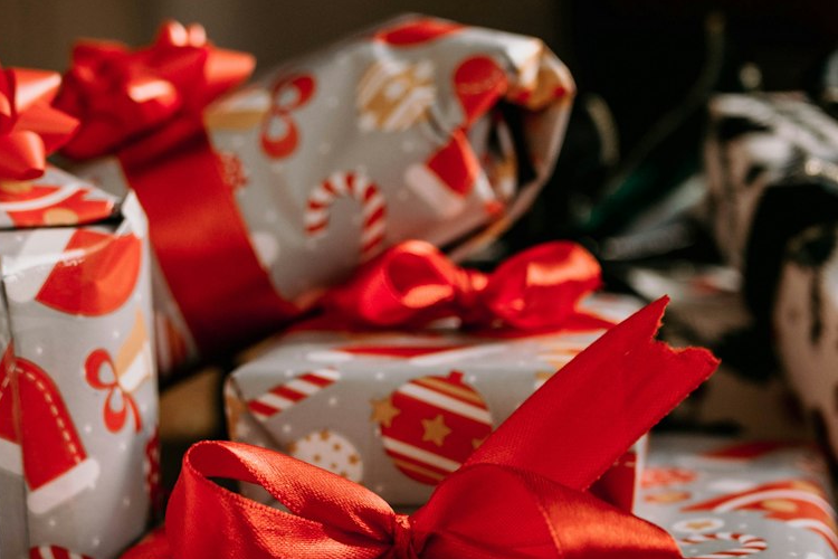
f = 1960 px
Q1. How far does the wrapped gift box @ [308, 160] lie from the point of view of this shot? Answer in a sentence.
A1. The photo places the wrapped gift box @ [308, 160] at a depth of 68.7 cm.

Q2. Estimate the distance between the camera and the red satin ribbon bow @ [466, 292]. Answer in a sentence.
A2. The range from the camera to the red satin ribbon bow @ [466, 292] is 66.7 cm.

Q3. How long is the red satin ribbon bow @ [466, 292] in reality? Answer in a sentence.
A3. At full length, the red satin ribbon bow @ [466, 292] measures close to 9.4 cm.

